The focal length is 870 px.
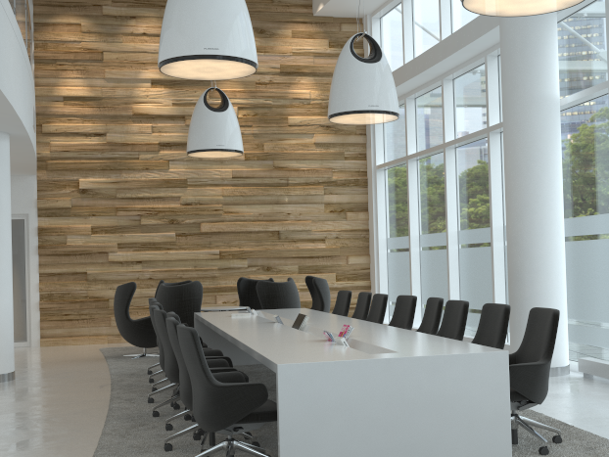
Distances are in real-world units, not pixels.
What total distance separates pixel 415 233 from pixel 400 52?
3.39 meters

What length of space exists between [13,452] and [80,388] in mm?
3522

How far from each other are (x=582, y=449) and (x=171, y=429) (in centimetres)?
325

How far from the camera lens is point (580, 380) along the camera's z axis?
918cm

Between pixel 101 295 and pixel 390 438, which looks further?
pixel 101 295

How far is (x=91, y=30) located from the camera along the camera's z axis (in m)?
16.2

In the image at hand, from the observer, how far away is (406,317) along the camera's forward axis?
907cm

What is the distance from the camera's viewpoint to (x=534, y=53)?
381 inches

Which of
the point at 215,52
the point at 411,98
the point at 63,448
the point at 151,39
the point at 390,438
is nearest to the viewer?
the point at 390,438

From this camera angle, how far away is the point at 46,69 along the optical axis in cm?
1609

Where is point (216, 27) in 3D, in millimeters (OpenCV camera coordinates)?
(-737, -1696, 7425)

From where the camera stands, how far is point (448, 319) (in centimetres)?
778

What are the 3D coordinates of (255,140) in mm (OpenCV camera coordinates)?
(-935, -1677, 16656)

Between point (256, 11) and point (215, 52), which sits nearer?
point (215, 52)

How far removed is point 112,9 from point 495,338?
1189 cm

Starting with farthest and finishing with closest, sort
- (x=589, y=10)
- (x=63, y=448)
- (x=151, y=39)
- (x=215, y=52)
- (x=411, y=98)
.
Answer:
(x=151, y=39), (x=411, y=98), (x=589, y=10), (x=215, y=52), (x=63, y=448)

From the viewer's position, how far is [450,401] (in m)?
5.40

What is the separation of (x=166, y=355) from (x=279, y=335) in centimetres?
111

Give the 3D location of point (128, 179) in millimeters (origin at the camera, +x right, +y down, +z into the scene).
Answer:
(-3226, -898, 16205)

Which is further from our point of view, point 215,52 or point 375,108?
point 375,108

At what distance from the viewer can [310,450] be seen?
521 centimetres

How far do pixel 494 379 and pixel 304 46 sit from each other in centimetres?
1231

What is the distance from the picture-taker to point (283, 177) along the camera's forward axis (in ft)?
54.7
